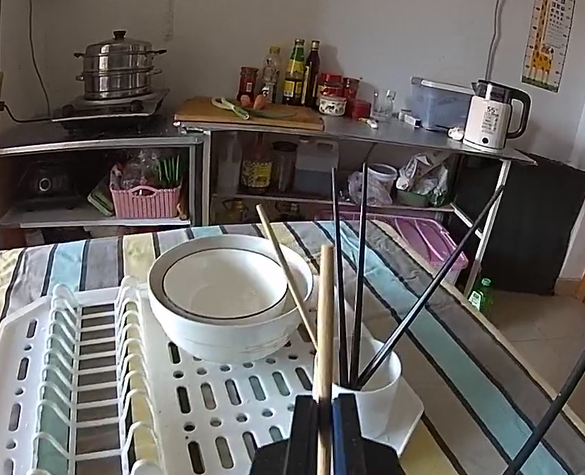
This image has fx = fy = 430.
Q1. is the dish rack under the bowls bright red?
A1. no, it's white

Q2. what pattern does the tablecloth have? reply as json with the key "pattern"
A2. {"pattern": "striped"}

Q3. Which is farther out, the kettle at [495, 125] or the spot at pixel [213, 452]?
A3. the kettle at [495, 125]

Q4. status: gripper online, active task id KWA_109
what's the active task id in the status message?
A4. the active task id is KWA_109.

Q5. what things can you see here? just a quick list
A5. bowls, dish rack, chopsticks, cup, kettle, steamer pot, bottles, cutting board, baskets

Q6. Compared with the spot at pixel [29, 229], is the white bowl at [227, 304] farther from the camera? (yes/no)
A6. no

